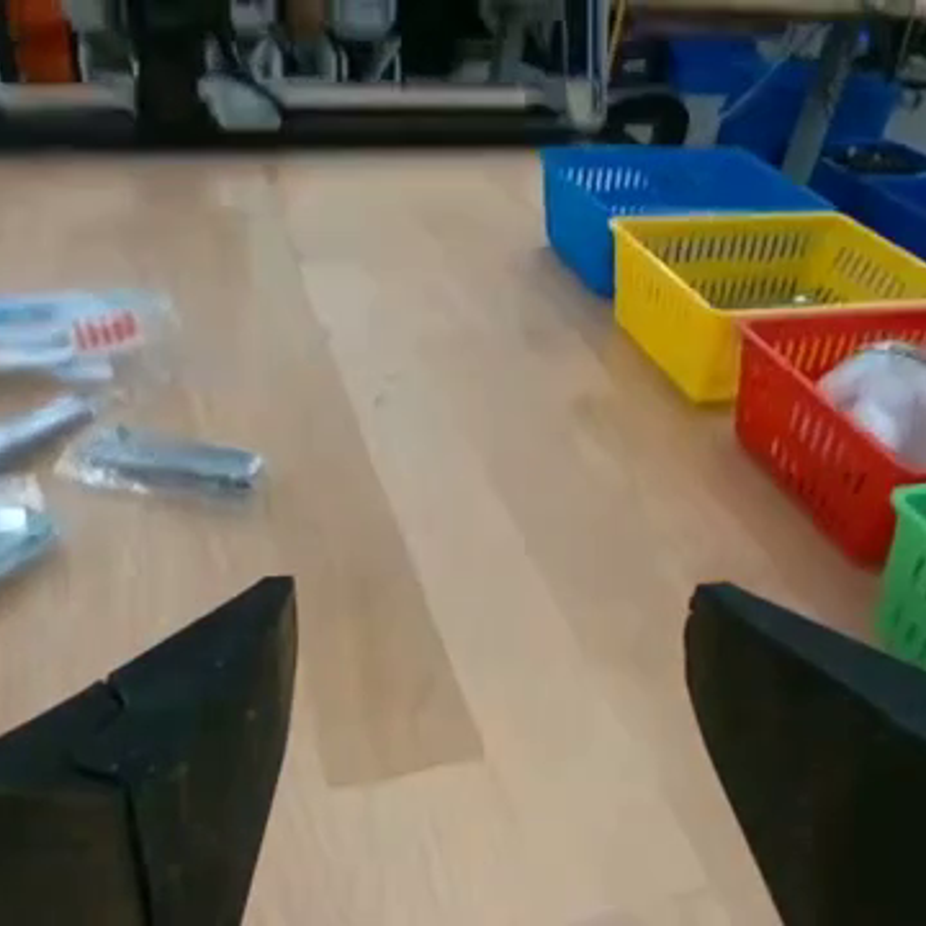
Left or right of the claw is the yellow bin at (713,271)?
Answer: Confirmed: right.
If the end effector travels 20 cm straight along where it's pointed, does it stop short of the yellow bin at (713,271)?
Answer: Yep
